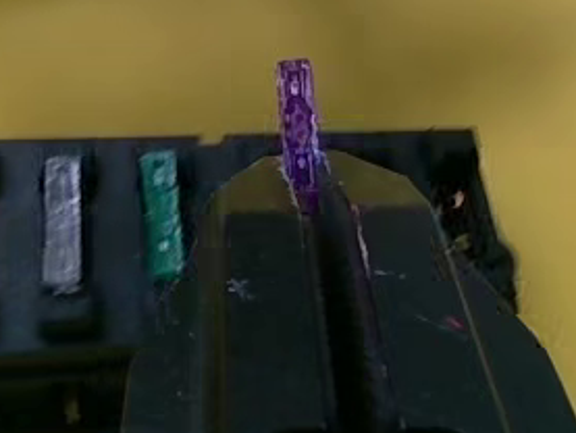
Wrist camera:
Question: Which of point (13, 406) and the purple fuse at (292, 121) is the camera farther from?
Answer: Point (13, 406).

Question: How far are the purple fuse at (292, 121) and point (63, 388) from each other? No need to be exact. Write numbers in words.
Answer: Six centimetres.

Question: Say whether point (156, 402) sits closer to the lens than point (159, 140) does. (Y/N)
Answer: Y.

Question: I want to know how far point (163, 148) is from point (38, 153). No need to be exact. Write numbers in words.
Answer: Two centimetres.

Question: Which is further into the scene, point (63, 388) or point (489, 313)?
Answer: Point (63, 388).

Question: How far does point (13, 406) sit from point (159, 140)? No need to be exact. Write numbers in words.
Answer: Five centimetres.

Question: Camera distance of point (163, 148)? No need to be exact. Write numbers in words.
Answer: Thirteen centimetres.

